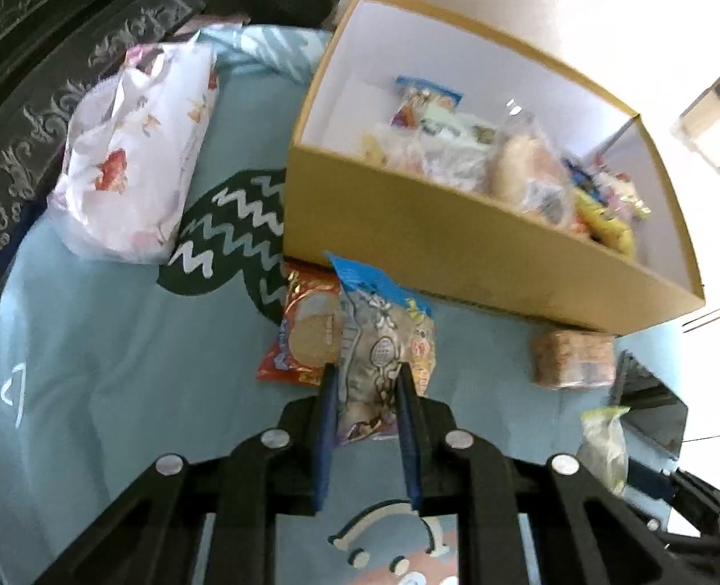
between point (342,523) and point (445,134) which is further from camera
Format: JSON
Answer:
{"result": "point (445,134)"}
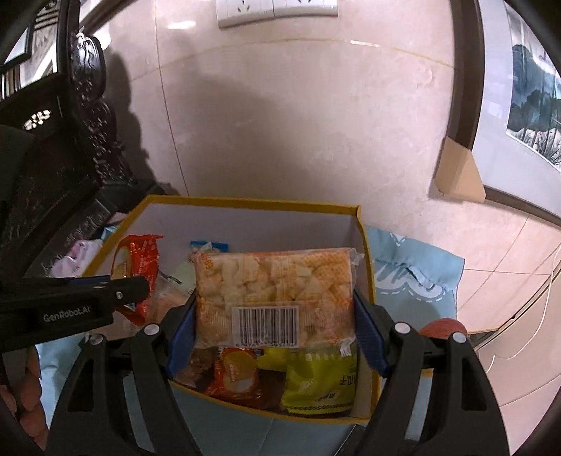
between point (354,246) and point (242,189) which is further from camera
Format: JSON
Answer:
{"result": "point (242,189)"}
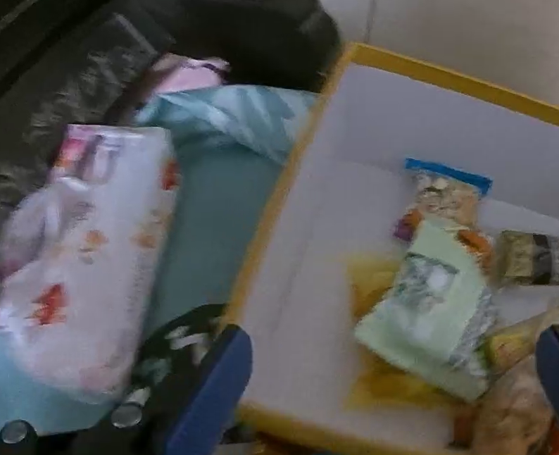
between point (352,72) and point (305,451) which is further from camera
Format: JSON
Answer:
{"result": "point (352,72)"}
